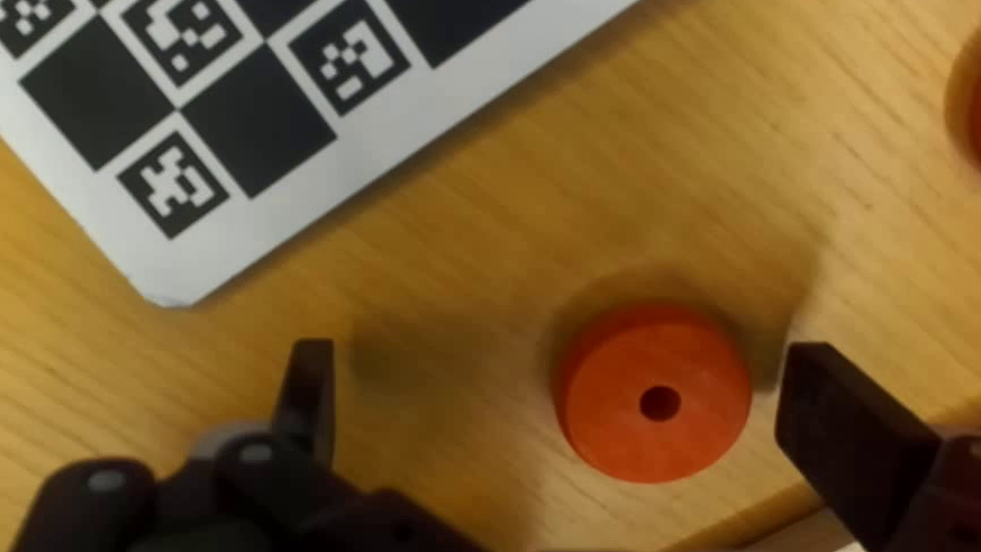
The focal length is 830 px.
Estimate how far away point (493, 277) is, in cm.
16.3
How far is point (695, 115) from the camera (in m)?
0.151
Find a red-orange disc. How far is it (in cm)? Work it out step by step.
Position in the image: (657, 434)
Opposite edges: (553, 399), (752, 386)
Size in pixels = √((752 − 553)² + (399 − 386)²) = 199 px
Physical size ≈ 3.8 cm
Distance = focal length × physical size / size in pixels = 830 × 3.8 / 199 = 15.8 cm
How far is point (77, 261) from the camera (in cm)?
16.5
